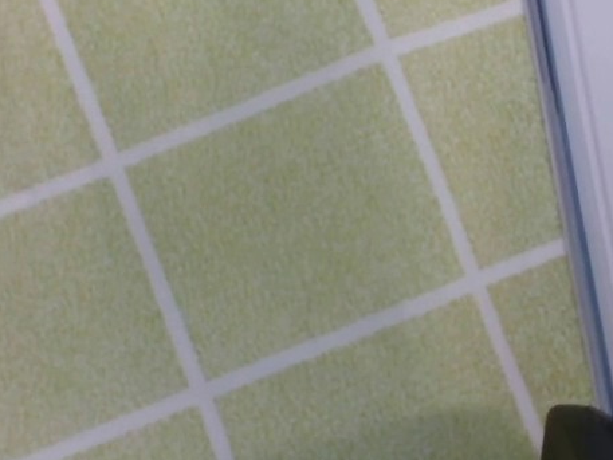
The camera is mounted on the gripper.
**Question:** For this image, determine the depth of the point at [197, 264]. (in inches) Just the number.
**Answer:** 6.3

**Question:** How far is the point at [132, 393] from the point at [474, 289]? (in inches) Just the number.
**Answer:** 2.7

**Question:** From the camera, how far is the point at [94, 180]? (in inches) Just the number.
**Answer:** 6.4

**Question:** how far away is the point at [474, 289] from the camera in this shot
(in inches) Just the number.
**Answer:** 6.3

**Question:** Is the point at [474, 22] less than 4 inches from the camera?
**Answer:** No.

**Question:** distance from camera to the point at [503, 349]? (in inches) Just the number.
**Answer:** 6.2

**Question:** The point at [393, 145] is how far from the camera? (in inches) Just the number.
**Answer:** 6.5

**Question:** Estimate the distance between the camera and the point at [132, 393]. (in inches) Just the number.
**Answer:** 6.1

